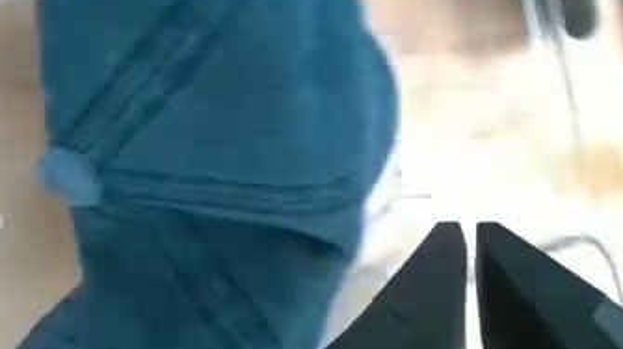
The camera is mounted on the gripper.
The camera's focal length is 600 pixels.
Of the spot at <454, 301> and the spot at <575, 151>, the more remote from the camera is the spot at <575, 151>.
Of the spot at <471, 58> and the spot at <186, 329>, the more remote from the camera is the spot at <471, 58>.
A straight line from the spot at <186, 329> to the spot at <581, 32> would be 32.8 centimeters long.
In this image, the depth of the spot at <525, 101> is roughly 38.7 centimeters.
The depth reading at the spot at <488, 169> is 36.4 centimeters.
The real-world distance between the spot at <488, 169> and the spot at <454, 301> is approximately 30.5 centimeters.
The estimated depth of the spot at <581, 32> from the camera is 36.1 centimeters.
